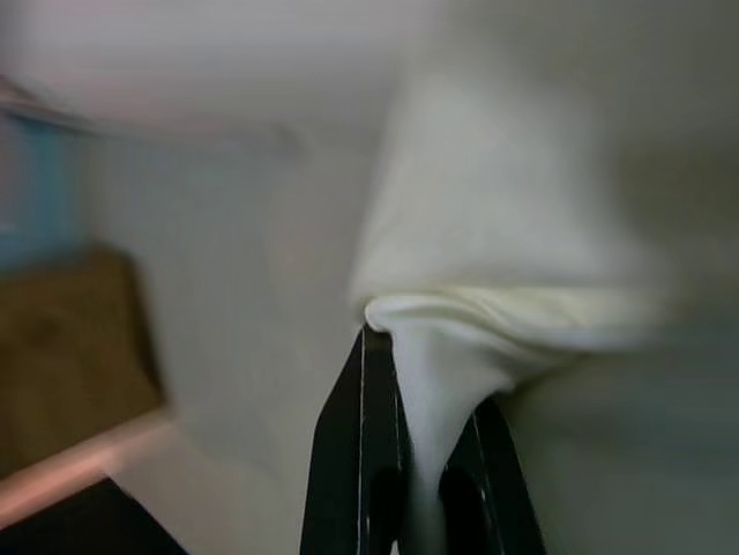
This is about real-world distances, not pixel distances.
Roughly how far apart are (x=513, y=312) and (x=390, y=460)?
0.030 m

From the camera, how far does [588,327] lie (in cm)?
7.4

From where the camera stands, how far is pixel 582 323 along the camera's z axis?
7.5cm

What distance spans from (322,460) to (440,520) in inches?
0.73

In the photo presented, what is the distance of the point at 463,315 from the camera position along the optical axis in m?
0.079

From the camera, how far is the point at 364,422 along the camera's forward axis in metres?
0.069

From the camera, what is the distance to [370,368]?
7.6 centimetres

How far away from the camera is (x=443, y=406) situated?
72 millimetres

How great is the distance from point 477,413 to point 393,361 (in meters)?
0.015

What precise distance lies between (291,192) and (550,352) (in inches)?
28.05

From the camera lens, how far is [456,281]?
0.082m

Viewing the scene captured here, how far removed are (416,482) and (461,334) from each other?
0.024 m

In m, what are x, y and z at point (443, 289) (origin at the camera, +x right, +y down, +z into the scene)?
(0.012, 0.002, 0.081)

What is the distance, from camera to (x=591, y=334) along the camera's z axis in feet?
0.244

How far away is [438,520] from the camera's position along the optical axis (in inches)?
2.62

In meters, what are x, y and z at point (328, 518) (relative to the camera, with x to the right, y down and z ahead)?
(-0.006, 0.031, 0.061)

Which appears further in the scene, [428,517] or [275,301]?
[275,301]

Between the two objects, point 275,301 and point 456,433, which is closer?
point 456,433

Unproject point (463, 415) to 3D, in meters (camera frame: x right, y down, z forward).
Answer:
(0.014, 0.021, 0.073)
